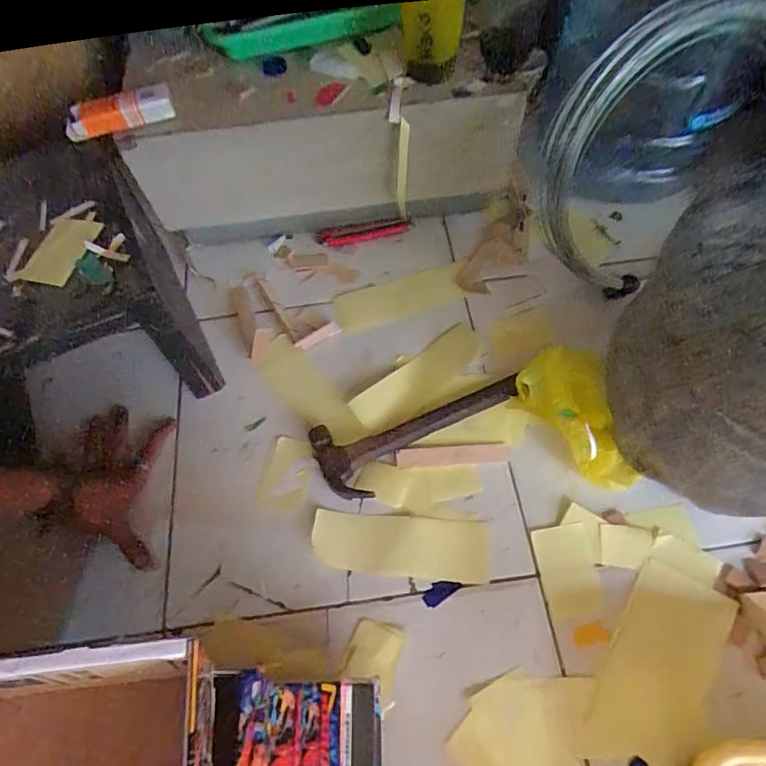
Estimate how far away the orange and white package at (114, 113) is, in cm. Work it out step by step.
Endpoints: (65, 128), (171, 101)
True size ≈ 13.0 cm
Size in the image = √((171 - 65)² + (128 - 101)²) = 109 px
Focal length ≈ 510 px
Distance = focal length × true size / size in the image = 510 × 13.0 / 109 = 60.8 cm
